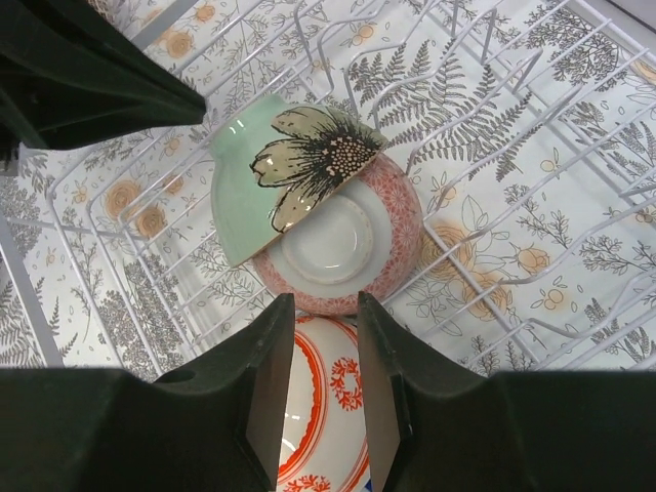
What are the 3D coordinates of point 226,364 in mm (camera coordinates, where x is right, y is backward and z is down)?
(-21, -82, 23)

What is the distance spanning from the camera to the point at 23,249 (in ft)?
1.299

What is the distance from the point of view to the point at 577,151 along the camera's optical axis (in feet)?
0.873

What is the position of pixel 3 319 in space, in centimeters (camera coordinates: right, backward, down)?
(-31.5, -38.6, 6.7)

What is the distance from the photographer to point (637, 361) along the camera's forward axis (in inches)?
9.26

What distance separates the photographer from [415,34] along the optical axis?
317 millimetres

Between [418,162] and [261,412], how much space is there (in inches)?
9.88

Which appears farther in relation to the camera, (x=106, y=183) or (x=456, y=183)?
(x=106, y=183)

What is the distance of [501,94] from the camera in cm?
28.8

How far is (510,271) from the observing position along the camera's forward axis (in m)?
0.264

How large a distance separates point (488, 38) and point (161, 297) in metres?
0.325

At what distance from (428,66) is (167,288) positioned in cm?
27.7

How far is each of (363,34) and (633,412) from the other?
1.164 ft

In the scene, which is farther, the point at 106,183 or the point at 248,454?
the point at 106,183

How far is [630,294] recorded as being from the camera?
0.795 ft

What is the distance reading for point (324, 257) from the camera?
0.693 feet

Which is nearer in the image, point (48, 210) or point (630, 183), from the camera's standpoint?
point (630, 183)

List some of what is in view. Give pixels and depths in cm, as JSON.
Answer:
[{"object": "orange-red bowl", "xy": [328, 411], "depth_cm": 19.5}, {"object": "pinkish-red patterned bowl", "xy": [338, 251], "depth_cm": 20.9}]
